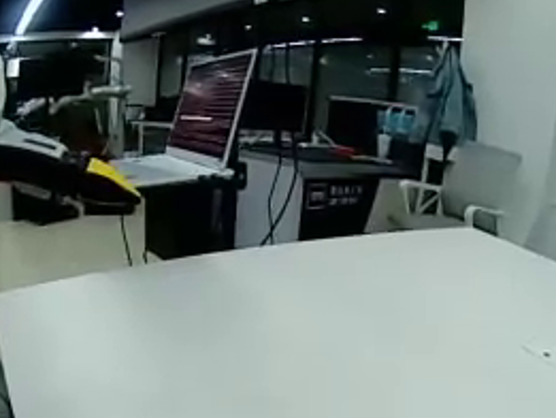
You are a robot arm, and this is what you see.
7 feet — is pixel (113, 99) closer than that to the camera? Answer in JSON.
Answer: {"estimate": false}
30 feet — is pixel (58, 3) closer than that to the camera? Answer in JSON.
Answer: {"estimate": true}
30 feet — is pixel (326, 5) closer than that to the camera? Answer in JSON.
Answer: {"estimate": true}
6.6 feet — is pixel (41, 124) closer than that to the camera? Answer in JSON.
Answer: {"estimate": false}
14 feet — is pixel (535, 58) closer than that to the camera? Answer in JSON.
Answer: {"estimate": true}
